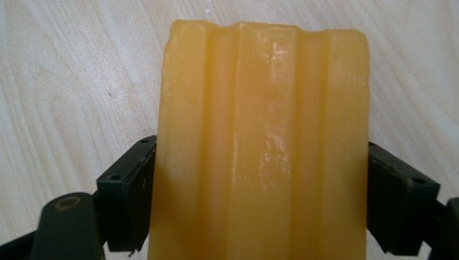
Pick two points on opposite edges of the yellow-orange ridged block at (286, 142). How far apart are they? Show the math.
Actual size ≈ 6.7 cm
Endpoints: (157, 139), (367, 144)
Size in the image = √((367 - 157)² + (144 - 139)²) = 210 px
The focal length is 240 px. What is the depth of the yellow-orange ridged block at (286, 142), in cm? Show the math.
Depth = focal length × actual size / size in the image = 240 × 6.7 / 210 = 7.7 cm
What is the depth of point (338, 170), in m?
0.07
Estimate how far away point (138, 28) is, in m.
0.11
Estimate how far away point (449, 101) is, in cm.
10.9
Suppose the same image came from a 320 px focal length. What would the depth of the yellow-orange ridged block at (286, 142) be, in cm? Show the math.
Depth = focal length × actual size / size in the image = 320 × 6.7 / 210 = 10.2 cm
